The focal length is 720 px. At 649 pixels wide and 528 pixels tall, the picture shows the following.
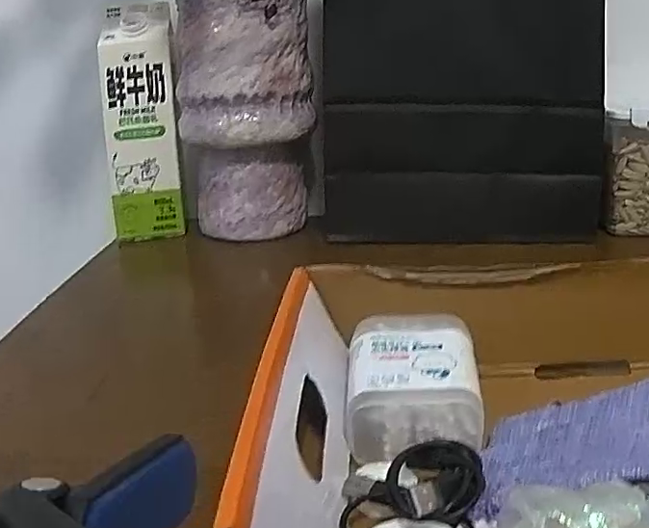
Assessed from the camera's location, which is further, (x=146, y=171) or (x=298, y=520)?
(x=146, y=171)

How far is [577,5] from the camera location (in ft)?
1.866

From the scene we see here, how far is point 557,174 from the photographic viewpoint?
2.028ft

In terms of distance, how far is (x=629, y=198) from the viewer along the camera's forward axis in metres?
0.625

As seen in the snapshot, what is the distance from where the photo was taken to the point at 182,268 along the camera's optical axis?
0.630 m

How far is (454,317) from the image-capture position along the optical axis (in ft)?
1.263

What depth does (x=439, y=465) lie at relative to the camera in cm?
29.4

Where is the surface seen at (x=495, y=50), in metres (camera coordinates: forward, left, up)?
(0.598, -0.146, 0.188)

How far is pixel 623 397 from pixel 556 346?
0.342 feet

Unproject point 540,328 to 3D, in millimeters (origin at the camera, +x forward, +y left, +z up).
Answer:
(396, -123, -37)

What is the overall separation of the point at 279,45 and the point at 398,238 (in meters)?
0.207

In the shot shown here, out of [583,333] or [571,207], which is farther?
[571,207]

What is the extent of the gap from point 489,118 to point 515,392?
306 mm

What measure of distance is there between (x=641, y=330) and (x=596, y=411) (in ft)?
0.386

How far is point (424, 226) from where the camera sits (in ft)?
2.139

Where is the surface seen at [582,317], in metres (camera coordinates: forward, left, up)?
(0.392, -0.147, -0.031)

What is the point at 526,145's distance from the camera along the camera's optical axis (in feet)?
2.022

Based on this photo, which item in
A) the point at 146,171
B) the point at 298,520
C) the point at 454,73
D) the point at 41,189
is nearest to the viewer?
the point at 298,520

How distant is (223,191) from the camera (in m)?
0.679

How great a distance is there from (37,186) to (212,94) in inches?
12.58

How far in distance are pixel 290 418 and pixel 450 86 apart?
0.419 meters

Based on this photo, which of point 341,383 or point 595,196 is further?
point 595,196

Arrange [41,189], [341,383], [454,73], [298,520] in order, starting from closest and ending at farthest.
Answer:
[298,520], [341,383], [454,73], [41,189]
